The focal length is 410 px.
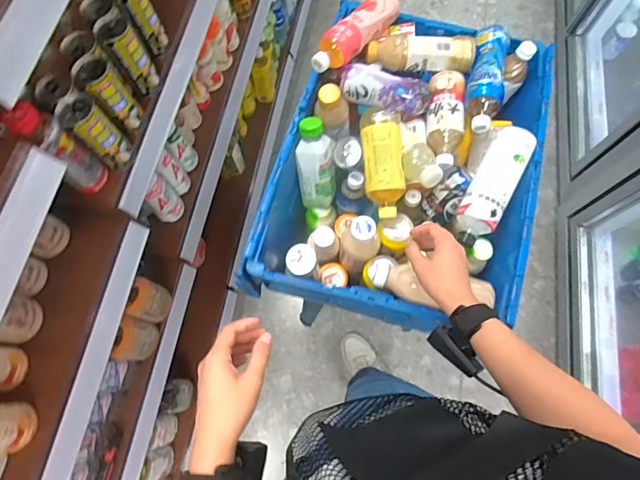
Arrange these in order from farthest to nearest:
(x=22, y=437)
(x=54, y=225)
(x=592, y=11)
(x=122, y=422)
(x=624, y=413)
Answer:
(x=592, y=11) > (x=624, y=413) > (x=122, y=422) > (x=54, y=225) > (x=22, y=437)

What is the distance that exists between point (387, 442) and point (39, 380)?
54.0 centimetres

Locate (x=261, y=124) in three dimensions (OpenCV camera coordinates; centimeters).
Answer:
(-19.5, -38.9, 135.5)

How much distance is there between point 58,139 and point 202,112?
51.8cm

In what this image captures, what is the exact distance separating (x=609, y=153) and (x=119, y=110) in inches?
48.71

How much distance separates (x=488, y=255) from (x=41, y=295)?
2.383 ft

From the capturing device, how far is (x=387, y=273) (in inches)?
25.09

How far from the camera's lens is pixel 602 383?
1059 millimetres

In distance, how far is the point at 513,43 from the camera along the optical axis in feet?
2.53

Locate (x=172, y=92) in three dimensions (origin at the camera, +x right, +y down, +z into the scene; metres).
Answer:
(-0.267, -0.268, 0.729)

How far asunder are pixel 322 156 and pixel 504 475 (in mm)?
534

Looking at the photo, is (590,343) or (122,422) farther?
(590,343)

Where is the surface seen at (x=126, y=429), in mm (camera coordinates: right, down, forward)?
(-394, 384, 836)

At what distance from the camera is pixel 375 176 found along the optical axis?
66.8cm

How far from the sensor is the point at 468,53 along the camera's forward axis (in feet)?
2.43

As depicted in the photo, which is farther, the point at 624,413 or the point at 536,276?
the point at 536,276

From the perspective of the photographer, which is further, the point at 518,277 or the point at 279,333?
the point at 279,333

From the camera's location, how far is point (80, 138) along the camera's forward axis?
58.1 cm

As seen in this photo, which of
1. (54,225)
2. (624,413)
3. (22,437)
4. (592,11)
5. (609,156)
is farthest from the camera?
(592,11)

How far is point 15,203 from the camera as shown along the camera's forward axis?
445 millimetres

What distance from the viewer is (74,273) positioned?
2.187 ft

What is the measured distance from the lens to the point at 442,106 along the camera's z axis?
29.23 inches

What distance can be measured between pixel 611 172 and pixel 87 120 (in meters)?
1.29
